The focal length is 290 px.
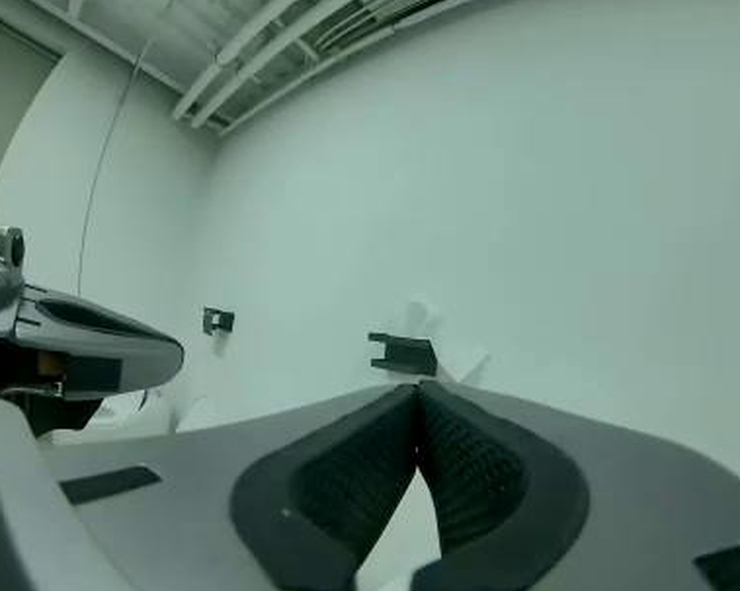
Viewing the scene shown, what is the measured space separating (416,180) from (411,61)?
67.7cm

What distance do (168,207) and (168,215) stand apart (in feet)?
0.208

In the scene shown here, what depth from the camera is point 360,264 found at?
0.998 m

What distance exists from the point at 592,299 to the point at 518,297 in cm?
17.3

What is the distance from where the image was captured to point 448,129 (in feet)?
2.832

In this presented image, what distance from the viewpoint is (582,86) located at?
57.9 cm

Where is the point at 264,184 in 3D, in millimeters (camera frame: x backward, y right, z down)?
(-1573, -609, -604)

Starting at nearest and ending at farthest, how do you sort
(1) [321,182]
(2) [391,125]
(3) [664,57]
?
(3) [664,57] < (2) [391,125] < (1) [321,182]

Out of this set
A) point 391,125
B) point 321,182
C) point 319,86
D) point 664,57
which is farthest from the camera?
point 319,86

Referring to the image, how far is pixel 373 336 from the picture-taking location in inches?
31.59

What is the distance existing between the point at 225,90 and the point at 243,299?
4.790 ft

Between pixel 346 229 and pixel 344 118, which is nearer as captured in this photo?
pixel 346 229

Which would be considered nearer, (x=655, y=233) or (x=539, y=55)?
(x=655, y=233)

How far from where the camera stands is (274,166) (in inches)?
61.29

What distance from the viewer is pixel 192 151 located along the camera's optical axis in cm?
219.5

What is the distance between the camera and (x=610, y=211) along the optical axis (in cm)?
52.9

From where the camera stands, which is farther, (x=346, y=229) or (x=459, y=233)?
(x=346, y=229)

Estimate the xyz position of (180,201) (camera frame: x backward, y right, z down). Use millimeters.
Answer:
(-2157, -1546, -686)

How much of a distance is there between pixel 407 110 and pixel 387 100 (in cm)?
15.4

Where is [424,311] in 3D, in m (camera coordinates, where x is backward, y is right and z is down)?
(-0.777, 0.143, 0.043)

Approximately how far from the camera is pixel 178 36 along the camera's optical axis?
1487mm

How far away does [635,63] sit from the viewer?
1.544 ft

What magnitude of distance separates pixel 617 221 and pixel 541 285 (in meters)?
0.240
